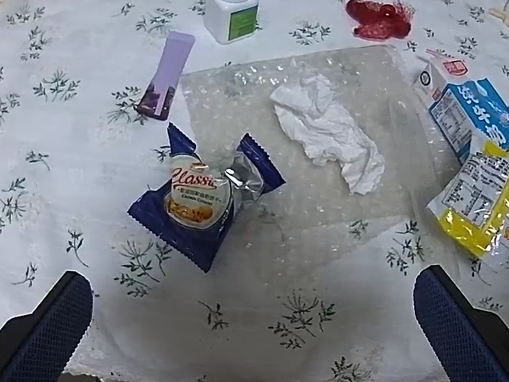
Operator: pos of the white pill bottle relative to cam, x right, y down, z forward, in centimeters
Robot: [-1.7, -14.6, 34.0]
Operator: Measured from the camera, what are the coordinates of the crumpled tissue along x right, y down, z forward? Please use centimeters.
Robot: [5.7, -2.8, 29.9]
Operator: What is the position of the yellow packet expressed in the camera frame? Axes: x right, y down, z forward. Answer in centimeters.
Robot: [18.0, 2.6, 26.3]
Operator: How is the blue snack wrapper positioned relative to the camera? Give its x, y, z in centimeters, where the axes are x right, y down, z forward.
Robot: [-3.4, 1.9, 26.8]
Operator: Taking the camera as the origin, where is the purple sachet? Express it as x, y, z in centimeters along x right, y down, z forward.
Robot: [-7.4, -8.3, 34.5]
